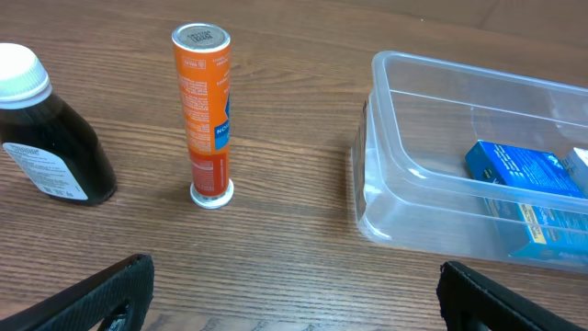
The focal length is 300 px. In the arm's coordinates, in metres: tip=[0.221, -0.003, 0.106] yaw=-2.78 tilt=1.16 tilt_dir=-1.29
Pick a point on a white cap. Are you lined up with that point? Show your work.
White cap: at (25, 84)
Where the gripper would land if lowered straight down: below the image
Error right in the image ≈ -0.135 m
Error up in the image ≈ 0.093 m
Image right, in the arm's axes = (cos(yaw), sin(yaw)) = (cos(-2.78), sin(-2.78)) = (-0.935, -0.354)
Image up, in the arm's axes = (-sin(yaw), cos(yaw)) = (0.354, -0.935)
Move = error right × image right + error up × image up = -0.135 × (-0.935, -0.354) + 0.093 × (0.354, -0.935) = (0.159, -0.039) m
New position = tip + move = (0.221, -0.003) + (0.159, -0.039) = (0.380, -0.042) m
Distance to move = √(0.159² + (-0.039)²) = 0.164 m
Lined up (within 0.02 m)? 0.164 ≥ 0.02, so no
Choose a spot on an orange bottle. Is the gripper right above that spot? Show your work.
Orange bottle: at (200, 39)
Where the gripper would land if lowered straight down: below the image
Error right in the image ≈ -0.048 m
Error up in the image ≈ 0.102 m
Image right, in the arm's axes = (cos(yaw), sin(yaw)) = (cos(-2.78), sin(-2.78)) = (-0.935, -0.354)
Image up, in the arm's axes = (-sin(yaw), cos(yaw)) = (0.354, -0.935)
Move = error right × image right + error up × image up = -0.048 × (-0.935, -0.354) + 0.102 × (0.354, -0.935) = (0.081, -0.078) m
New position = tip + move = (0.221, -0.003) + (0.081, -0.078) = (0.302, -0.081) m
Distance to move = √(0.081² + (-0.078)²) = 0.112 m
Lined up (within 0.02 m)? 0.112 ≥ 0.02, so no
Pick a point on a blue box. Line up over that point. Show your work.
Blue box: at (503, 165)
Where the gripper would land if lowered straight down: below the image
Error right in the image ≈ 0.200 m
Error up in the image ≈ 0.135 m
Image right, in the arm's axes = (cos(yaw), sin(yaw)) = (cos(-2.78), sin(-2.78)) = (-0.935, -0.354)
Image up, in the arm's axes = (-sin(yaw), cos(yaw)) = (0.354, -0.935)
Move = error right × image right + error up × image up = 0.200 × (-0.935, -0.354) + 0.135 × (0.354, -0.935) = (-0.139, -0.197) m
New position = tip + move = (0.221, -0.003) + (-0.139, -0.197) = (0.082, -0.200) m
Distance to move = √((-0.139)² + (-0.197)²) = 0.241 m
Lined up to begin with (within 0.02 m)? 0.241 ≥ 0.02, so no
